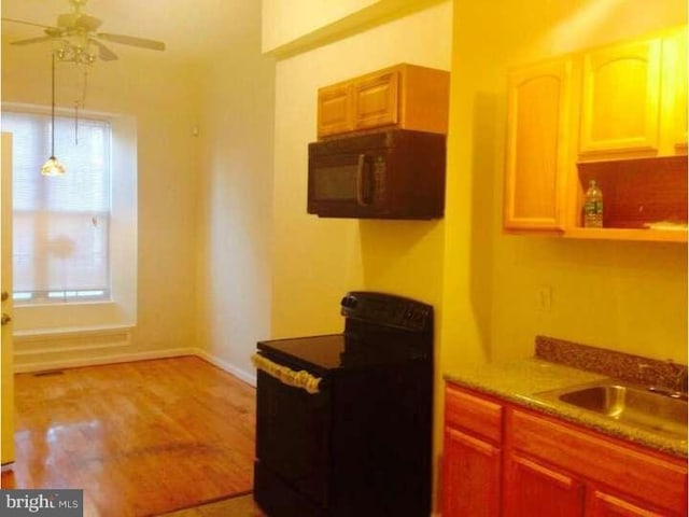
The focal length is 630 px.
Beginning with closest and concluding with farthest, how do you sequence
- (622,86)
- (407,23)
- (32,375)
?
1. (622,86)
2. (407,23)
3. (32,375)

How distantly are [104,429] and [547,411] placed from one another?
3220 mm

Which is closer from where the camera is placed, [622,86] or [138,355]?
[622,86]

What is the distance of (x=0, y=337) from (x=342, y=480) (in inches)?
80.6

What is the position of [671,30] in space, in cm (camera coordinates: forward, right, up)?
(200, 103, 72)

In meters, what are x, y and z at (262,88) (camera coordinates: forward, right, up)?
(5.13, -0.67, 1.38)

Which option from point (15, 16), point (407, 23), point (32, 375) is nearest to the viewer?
point (407, 23)

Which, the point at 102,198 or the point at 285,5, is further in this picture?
the point at 102,198

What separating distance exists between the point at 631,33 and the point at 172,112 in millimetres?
4736

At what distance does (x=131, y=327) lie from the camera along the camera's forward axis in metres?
6.12

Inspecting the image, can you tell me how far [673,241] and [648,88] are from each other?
1.65 feet

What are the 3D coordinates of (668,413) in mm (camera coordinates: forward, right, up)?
(2184, 1117, -533)

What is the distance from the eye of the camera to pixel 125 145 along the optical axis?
19.9ft

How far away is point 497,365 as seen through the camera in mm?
2607

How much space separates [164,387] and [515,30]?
13.0ft

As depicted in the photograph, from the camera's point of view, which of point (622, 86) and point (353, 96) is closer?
point (622, 86)

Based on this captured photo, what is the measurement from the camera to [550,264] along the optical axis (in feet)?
8.94

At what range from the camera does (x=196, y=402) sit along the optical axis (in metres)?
4.90

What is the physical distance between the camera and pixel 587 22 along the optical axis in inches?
99.5

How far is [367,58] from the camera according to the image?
3309 millimetres

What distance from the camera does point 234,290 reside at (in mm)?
5715

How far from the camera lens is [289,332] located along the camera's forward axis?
3.97 m

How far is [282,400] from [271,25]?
2314mm
